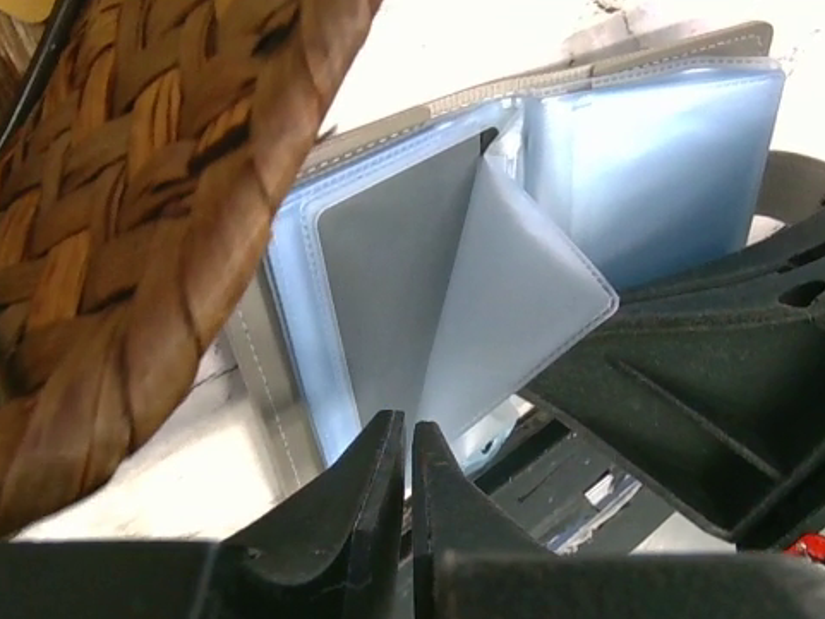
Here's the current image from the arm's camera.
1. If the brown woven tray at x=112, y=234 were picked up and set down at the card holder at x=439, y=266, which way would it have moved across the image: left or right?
right
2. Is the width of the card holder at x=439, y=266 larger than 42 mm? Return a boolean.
true
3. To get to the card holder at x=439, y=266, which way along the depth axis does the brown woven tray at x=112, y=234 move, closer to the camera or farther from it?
farther
